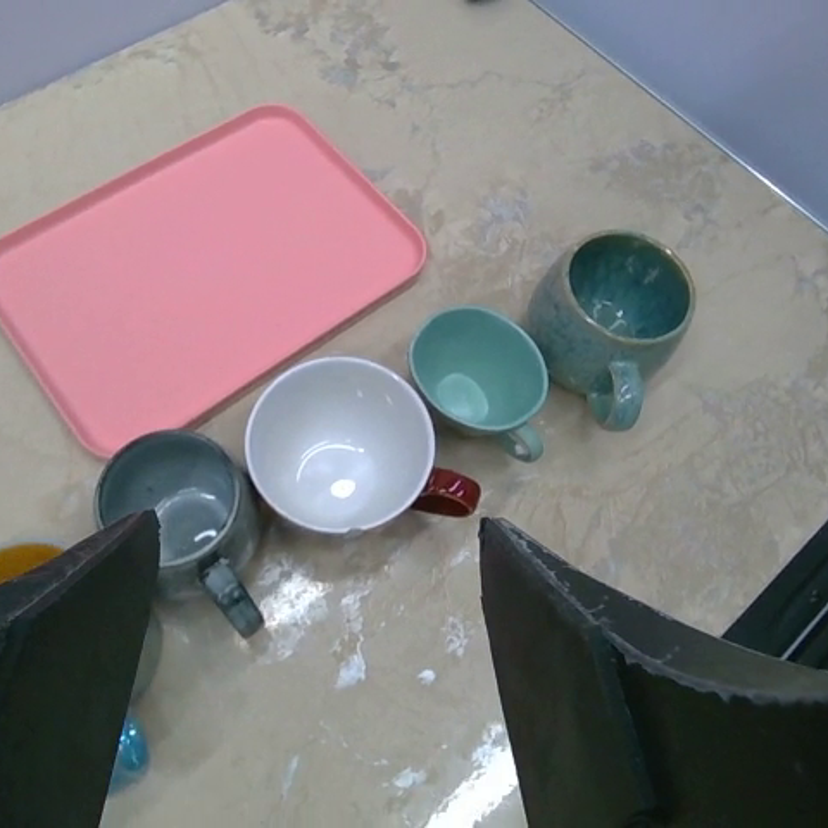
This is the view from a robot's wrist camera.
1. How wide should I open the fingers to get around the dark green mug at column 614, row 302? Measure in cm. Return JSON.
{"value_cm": 10.0}
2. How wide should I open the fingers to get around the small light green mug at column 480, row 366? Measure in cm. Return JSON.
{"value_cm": 9.6}
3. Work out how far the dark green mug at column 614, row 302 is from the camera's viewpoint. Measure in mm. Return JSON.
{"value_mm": 505}
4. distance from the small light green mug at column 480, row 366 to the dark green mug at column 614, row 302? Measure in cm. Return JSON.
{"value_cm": 11.6}
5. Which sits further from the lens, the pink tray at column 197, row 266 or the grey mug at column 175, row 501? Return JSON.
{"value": "pink tray"}
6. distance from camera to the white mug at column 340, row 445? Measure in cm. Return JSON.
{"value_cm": 46.7}
